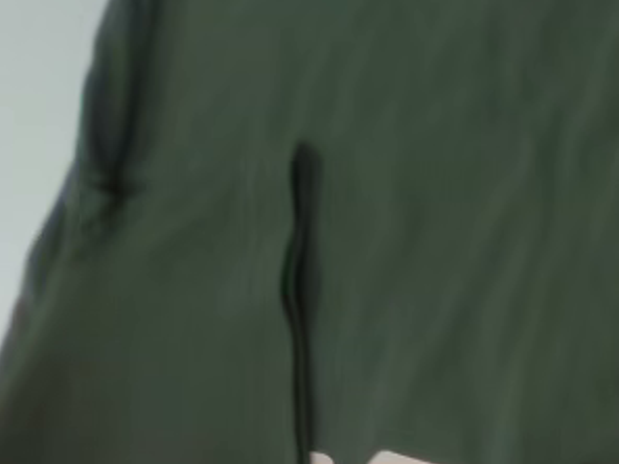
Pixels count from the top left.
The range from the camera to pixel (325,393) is 0.330 m.
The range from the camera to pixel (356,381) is 0.325 m.
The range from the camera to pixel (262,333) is 0.355 m.
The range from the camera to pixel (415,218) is 0.343 m.
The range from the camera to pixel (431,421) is 0.302 m.
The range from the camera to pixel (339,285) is 0.348 m.
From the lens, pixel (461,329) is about 0.310 m away.
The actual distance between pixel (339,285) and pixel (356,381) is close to 0.033 m.
